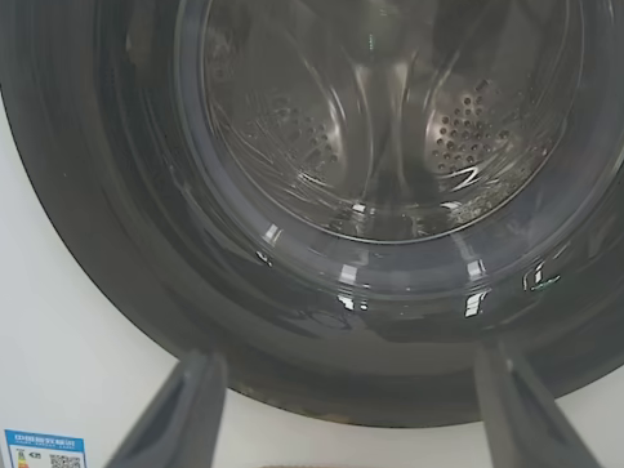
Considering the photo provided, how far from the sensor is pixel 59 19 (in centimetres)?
36.3

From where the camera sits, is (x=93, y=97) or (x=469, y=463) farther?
(x=469, y=463)

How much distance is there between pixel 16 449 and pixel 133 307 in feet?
0.718

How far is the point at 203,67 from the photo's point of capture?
0.418m

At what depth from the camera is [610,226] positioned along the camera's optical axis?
1.366 ft

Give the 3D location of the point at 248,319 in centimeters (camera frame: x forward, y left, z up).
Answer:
(46.3, 4.5, -6.0)

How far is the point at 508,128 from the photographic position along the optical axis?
445 mm

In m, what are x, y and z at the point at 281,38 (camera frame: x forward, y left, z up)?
(0.423, 0.019, 0.128)

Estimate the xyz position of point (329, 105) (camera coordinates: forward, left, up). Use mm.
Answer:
(451, -12, 90)

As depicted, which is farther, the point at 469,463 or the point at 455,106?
the point at 469,463

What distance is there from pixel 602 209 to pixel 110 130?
32.1 cm

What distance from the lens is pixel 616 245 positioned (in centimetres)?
41.7

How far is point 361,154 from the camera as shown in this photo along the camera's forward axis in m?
0.468

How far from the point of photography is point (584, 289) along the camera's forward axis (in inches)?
17.02

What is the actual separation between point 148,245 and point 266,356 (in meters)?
0.115

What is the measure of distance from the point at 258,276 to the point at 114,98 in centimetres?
15.2

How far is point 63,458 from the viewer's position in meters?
0.570

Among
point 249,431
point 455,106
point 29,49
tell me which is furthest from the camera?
point 249,431

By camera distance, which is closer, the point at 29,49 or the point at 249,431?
the point at 29,49

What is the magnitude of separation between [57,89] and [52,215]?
81 mm

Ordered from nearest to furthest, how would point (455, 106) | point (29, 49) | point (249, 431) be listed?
point (29, 49), point (455, 106), point (249, 431)

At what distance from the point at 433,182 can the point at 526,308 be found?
114 mm

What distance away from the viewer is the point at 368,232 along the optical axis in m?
0.489
